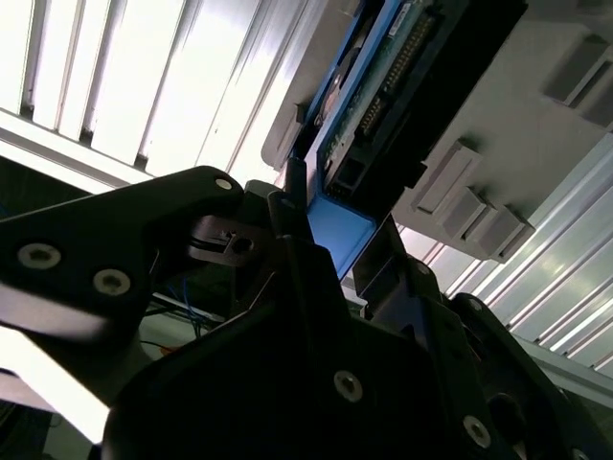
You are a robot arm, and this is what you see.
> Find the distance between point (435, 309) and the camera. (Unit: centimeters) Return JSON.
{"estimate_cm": 9.7}
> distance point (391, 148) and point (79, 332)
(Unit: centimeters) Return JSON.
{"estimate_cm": 8.7}
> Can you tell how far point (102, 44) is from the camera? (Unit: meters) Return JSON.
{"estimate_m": 0.235}
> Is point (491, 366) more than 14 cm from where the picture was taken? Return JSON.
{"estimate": false}
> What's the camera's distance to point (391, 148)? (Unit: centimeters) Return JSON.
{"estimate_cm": 10.9}
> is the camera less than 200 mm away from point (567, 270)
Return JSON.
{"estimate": false}
